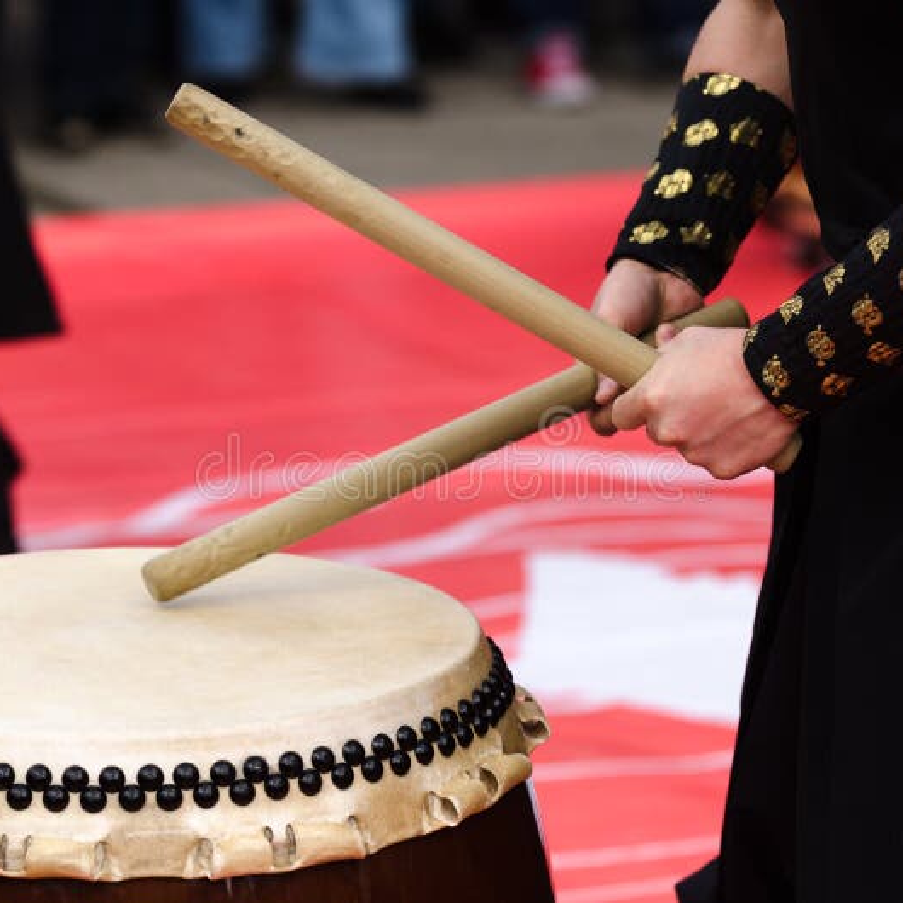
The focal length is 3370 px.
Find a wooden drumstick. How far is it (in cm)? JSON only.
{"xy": [416, 239], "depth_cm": 181.3}
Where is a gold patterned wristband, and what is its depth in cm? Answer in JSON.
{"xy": [856, 324], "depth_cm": 175.4}
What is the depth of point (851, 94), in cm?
179.3
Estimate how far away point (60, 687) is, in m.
1.796
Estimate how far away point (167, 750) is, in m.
1.747
